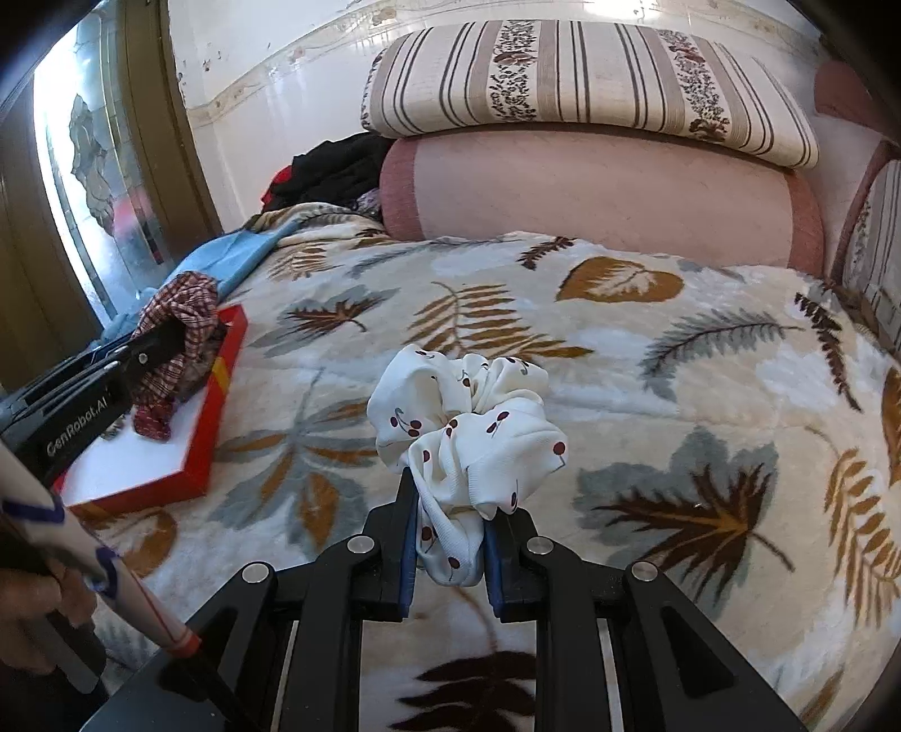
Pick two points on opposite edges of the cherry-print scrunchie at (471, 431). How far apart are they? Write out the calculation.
True size ≈ 4.2 cm
Edge pixels: (412, 473), (559, 430)
Size in pixels = √((559 - 412)² + (473 - 430)²) = 153 px
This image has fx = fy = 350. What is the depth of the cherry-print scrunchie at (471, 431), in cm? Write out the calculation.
Distance from the camera = focal length · true size / size in pixels = 350 · 4.2 / 153 = 9.6 cm
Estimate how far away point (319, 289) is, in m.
0.416
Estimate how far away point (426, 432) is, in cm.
11.0
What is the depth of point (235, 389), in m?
0.290
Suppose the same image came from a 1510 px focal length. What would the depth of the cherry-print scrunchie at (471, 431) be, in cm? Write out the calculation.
Distance from the camera = focal length · true size / size in pixels = 1510 · 4.2 / 153 = 41.5 cm
